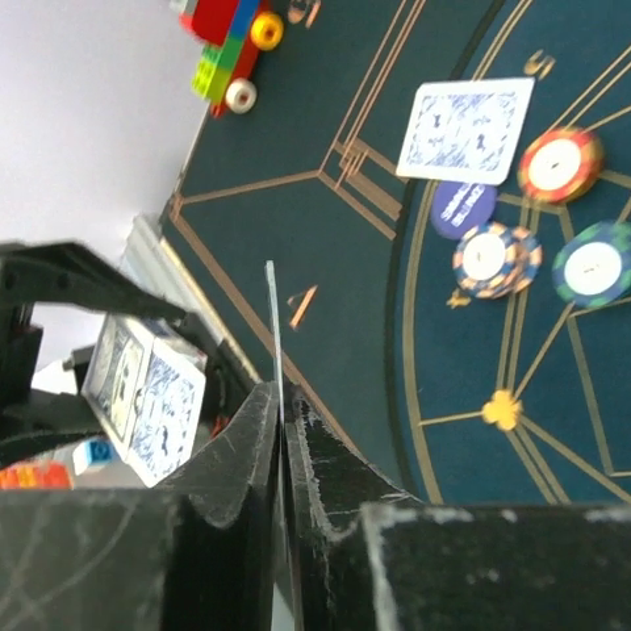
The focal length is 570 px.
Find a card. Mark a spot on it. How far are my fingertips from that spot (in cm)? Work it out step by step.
Where the fingertips would meet: pixel (276, 424), depth ≈ 14.8 cm
Card: pixel (468, 112), depth ≈ 37.6 cm
Forward = object depth - fingertip depth = 37.6 - 14.8 = 22.8 cm
Right of the fingertips ≈ 12.4 cm
Down from the fingertips ≈ -16.6 cm
Total distance = sqrt(forward^2 + right^2 + down^2) = sqrt(22.8^2 + 12.4^2 + (-16.6)^2) = 30.8 cm
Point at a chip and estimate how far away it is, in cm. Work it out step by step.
Pixel: (600, 262)
Opposite edges: (583, 231), (617, 298)
Apparent span = sqrt((617 - 583)^2 + (298 - 231)^2) = 75 px
True span ≈ 4.0 cm
Distance = focal length * true span / apparent span = 570 * 4.0 / 75 = 30.4 cm
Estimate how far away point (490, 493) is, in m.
0.35
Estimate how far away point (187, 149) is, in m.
0.73
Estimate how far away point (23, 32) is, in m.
0.56
